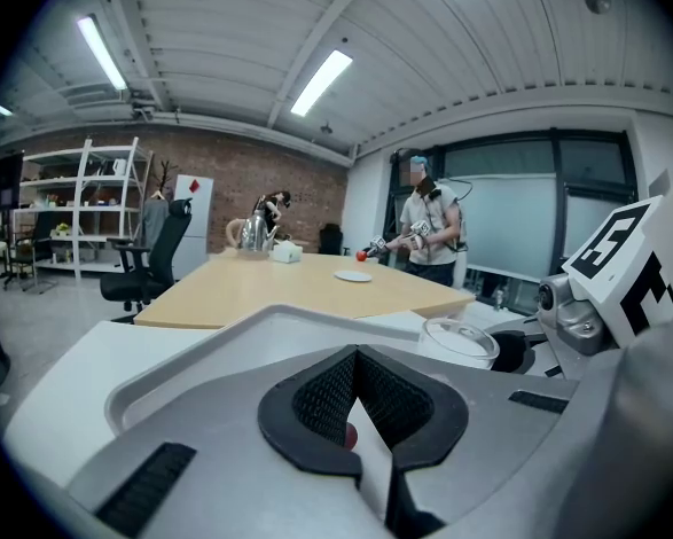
Q: Is the spot at column 394, row 220 nearer to the camera than the spot at column 231, row 301, or the other way round?
A: In the depth comparison of the spot at column 231, row 301 and the spot at column 394, row 220, the closer one is the spot at column 231, row 301.
Q: Find the depth of the spot at column 308, row 293.
A: The distance between the lens and the spot at column 308, row 293 is 18.2 inches.
Q: Please give distance of the spot at column 286, row 268 from the spot at column 352, row 104.
A: The estimated distance from the spot at column 352, row 104 to the spot at column 286, row 268 is 105.4 inches.
Q: What is the Euclidean distance between the spot at column 394, row 220 and the spot at column 305, row 280?
A: The segment joining the spot at column 394, row 220 and the spot at column 305, row 280 has a length of 111.8 inches.
Q: Could you figure out which of the spot at column 286, row 268 and the spot at column 305, row 280 is farther away?
A: Of the spot at column 286, row 268 and the spot at column 305, row 280, the one with the larger depth is the spot at column 286, row 268.
Q: Which sits closer to the camera, the spot at column 352, row 104 or the spot at column 203, row 303, in this frame?
A: Comparing the spot at column 352, row 104 with the spot at column 203, row 303, the nearer to the camera is the spot at column 203, row 303.
Q: How much distance lies between the spot at column 308, row 293 and the spot at column 231, row 301, point to point?
A: A string stretched from the spot at column 308, row 293 to the spot at column 231, row 301 would measure 7.6 inches.
